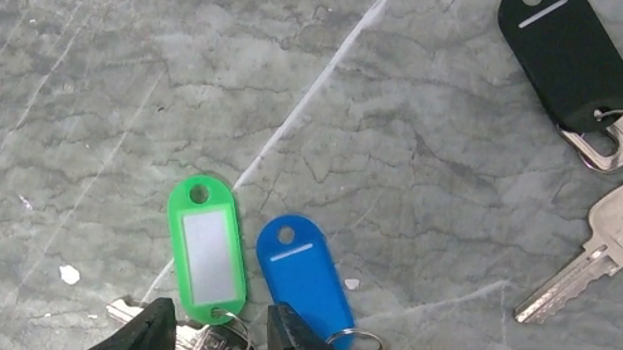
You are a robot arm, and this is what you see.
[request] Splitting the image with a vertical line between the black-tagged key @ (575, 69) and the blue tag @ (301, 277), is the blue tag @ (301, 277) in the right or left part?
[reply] left
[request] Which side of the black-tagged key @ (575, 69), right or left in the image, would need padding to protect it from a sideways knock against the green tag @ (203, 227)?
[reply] left
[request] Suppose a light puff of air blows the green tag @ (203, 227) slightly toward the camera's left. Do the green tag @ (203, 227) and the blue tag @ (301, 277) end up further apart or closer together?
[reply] further apart
